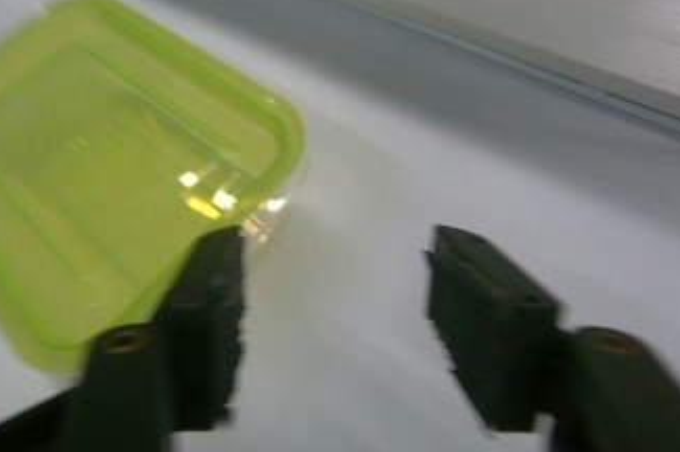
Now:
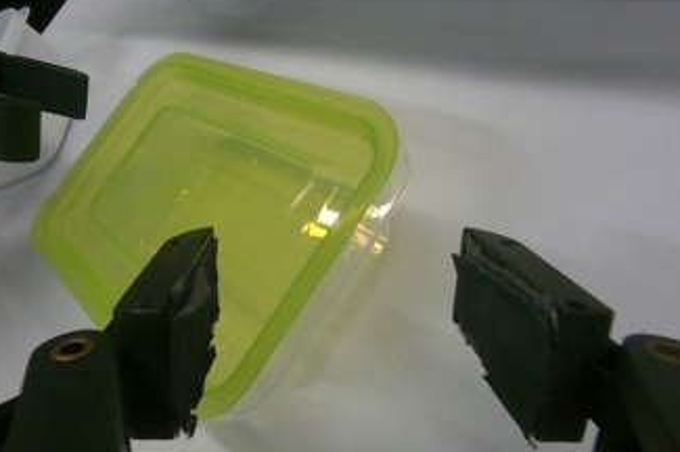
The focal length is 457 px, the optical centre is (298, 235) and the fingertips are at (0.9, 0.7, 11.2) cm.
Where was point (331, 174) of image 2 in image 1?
[235, 160]
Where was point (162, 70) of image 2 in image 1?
[79, 6]
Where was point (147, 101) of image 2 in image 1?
[53, 33]
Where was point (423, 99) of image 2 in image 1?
[330, 110]
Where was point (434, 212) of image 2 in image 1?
[321, 215]
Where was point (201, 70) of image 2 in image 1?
[124, 21]
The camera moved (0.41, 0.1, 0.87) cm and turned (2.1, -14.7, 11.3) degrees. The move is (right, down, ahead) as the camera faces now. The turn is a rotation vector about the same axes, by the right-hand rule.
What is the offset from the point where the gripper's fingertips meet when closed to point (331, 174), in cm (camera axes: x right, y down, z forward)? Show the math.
In image 1: (235, 160)
Lens distortion: small
With the camera's turn undone = (235, 160) rotated by (-2.1, 14.7, -11.3) degrees = (340, 180)
Parallax in x = 340 - 331 = 9 px, too small to triangulate
Estimated depth ~ 19.9 cm
Right of the camera = (x - centre x) * depth / focal length = (331 - 298) * 19.9 / 457 = 1.4 cm
Down from the camera = (y - centre y) * depth / focal length = (174 - 235) * 19.9 / 457 = -2.7 cm
From the fingertips = (right, down, depth) - fingertips = (1.4, -2.7, 19.9) - (0.9, 0.7, 11.2) = (0.5, -3.4, 8.7) cm
Is that point where the fingertips would close? no
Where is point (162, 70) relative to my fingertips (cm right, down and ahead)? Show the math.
In image 1: (79, 6)
Lens distortion: small, but the parallax is too slight for a reliable depth
Estimated depth ~ 21.6 cm
Right of the camera = (x - centre x) * depth / focal length = (162 - 298) * 21.6 / 457 = -6.4 cm
Down from the camera = (y - centre y) * depth / focal length = (70 - 235) * 21.6 / 457 = -7.8 cm
From the fingertips = (right, down, depth) - fingertips = (-6.4, -7.8, 21.6) - (0.9, 0.7, 11.2) = (-7.3, -8.5, 10.4) cm
Is that point where the fingertips would close? no
